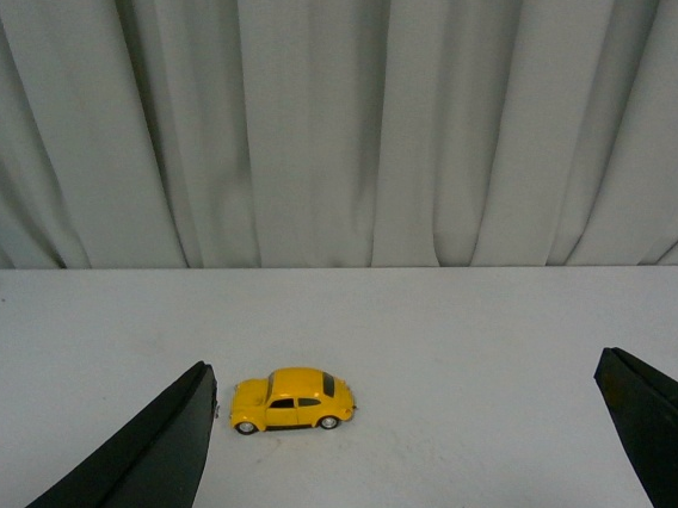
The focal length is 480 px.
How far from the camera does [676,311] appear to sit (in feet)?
1.74

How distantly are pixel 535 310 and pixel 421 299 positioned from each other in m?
0.13

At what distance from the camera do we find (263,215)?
0.56m

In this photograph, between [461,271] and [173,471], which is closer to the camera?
[173,471]

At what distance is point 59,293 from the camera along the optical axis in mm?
575

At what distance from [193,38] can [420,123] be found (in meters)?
0.23

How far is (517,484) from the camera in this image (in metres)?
0.35

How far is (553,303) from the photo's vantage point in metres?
0.55

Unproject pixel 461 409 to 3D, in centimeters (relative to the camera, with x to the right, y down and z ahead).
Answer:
(10.7, 13.6, 41.1)

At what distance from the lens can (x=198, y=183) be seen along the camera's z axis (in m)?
0.53

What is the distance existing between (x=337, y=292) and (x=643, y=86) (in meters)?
0.38

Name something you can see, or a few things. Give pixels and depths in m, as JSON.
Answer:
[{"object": "yellow beetle toy", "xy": [294, 400], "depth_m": 0.369}]

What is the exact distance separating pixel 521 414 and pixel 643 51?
363 millimetres

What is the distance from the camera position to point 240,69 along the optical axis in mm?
478

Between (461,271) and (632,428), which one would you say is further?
(461,271)

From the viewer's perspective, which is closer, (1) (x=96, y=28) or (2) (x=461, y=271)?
(1) (x=96, y=28)

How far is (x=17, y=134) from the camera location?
510 mm

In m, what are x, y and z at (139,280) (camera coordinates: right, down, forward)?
(-0.249, 0.034, 0.595)
